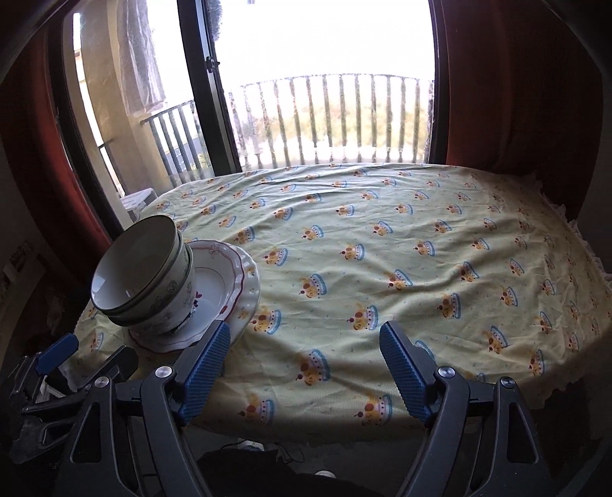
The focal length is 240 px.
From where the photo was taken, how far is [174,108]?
169.0cm

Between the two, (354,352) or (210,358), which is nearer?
(210,358)

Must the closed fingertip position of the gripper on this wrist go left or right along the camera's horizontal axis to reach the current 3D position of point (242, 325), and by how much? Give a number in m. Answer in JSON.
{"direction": "left", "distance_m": 0.063}

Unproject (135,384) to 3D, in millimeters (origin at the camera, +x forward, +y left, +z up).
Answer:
(65, 66, -48)

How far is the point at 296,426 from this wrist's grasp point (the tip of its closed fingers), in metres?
0.135

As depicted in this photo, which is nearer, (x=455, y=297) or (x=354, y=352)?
(x=354, y=352)

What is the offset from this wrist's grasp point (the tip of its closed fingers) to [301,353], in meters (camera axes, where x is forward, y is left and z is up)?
(0.109, 0.004, -0.061)

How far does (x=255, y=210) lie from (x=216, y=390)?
1.133 feet

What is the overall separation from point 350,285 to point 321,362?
0.365 feet

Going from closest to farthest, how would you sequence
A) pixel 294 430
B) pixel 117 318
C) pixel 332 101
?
pixel 117 318, pixel 294 430, pixel 332 101

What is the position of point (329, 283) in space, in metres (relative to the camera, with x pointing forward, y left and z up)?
(0.308, -0.033, -0.027)

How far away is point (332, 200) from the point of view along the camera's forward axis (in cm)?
45.5

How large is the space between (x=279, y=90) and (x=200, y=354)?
790mm

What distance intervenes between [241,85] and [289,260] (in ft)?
2.142

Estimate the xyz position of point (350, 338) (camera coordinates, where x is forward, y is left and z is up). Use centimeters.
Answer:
(24.6, -5.1, -8.4)

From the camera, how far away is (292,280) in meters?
0.318

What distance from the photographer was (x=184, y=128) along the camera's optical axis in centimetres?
186.6

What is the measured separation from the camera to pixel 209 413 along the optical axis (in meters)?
0.198

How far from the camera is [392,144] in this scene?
2.311ft

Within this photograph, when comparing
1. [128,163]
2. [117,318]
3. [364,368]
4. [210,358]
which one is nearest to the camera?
[210,358]

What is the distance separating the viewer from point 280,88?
0.605 m

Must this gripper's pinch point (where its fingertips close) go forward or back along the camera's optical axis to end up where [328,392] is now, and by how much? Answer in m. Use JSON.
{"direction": "forward", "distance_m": 0.078}

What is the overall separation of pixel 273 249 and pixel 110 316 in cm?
25.5

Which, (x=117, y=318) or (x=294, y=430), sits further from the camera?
(x=294, y=430)

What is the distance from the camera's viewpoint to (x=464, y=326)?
0.761ft

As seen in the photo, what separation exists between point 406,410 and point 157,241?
1.028 feet

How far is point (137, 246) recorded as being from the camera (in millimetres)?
227
